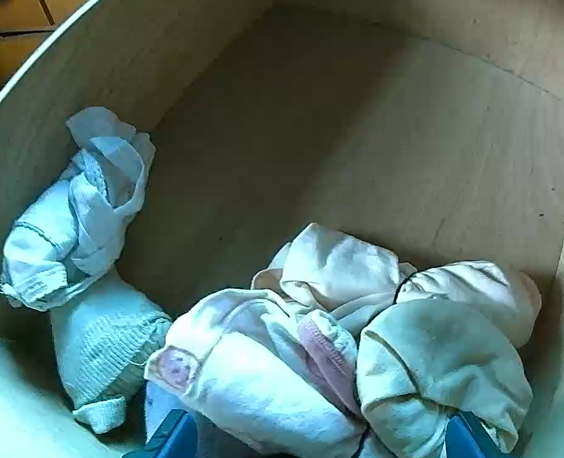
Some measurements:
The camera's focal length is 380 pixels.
Query: Now determine: the spot at 285,327 or the spot at 443,145, which is farther from the camera?
Result: The spot at 443,145.
Query: Can you tell me whether the spot at 376,38 or the spot at 348,216 is closer to the camera?
Result: The spot at 348,216.
Query: I need to know which is nearer the camera, the spot at 445,321 or the spot at 282,88.
Result: The spot at 445,321.
Query: Taking 50cm as the threshold, is the spot at 180,165 beyond it from the camera?
Result: No.
Query: Taking depth into account, what's the distance between the spot at 285,327 and the spot at 376,38? Answer in cm.
Result: 26.9cm.
Query: So how far is the spot at 443,145 from the spot at 180,165? Answer in cm.
Result: 18.3cm.
